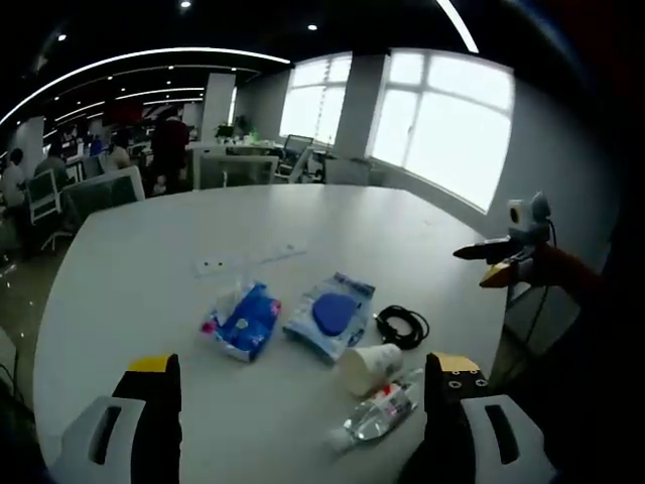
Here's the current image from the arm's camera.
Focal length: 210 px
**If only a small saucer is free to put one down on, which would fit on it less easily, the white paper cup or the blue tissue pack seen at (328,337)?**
the blue tissue pack

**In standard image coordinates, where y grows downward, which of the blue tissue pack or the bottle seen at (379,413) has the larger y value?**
the bottle

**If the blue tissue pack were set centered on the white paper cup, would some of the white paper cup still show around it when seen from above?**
no

